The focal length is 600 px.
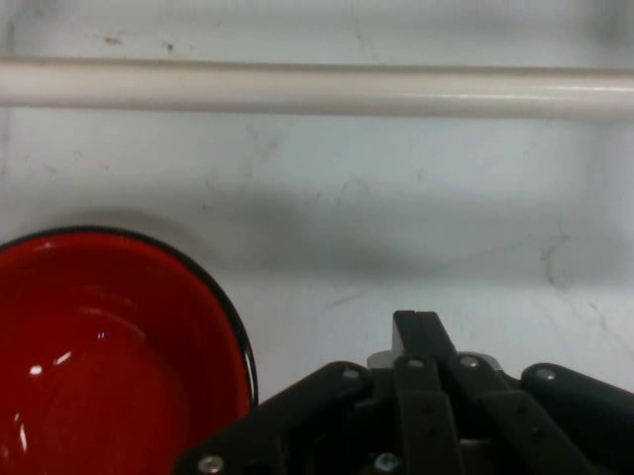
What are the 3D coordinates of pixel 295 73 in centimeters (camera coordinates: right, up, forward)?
(-0.8, 5.9, 21.8)

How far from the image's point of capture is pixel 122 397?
29.4cm

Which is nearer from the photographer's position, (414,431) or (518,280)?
(414,431)

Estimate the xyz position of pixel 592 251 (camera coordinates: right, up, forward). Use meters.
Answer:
(0.148, -0.008, 0.324)

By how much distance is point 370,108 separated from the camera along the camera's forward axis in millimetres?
220

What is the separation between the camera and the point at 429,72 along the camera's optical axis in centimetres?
21.7

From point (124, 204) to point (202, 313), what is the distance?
0.351ft

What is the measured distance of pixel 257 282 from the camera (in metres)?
0.321

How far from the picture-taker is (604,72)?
0.215 m

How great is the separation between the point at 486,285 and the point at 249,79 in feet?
0.570

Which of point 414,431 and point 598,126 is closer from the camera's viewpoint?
point 414,431

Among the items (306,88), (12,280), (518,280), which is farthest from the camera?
(518,280)

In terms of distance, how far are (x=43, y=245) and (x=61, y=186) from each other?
9.4 centimetres

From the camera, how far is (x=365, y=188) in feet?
1.115

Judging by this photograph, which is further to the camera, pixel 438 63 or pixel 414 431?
pixel 438 63

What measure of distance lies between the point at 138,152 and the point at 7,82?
0.128m

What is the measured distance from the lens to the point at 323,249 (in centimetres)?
32.7

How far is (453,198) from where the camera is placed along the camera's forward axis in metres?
0.337

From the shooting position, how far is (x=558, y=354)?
1.003 feet

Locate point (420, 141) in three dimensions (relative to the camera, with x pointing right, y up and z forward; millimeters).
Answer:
(60, 56, 350)

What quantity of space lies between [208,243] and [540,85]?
190 millimetres

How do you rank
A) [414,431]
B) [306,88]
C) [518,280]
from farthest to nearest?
[518,280], [306,88], [414,431]

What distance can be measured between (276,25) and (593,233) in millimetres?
225
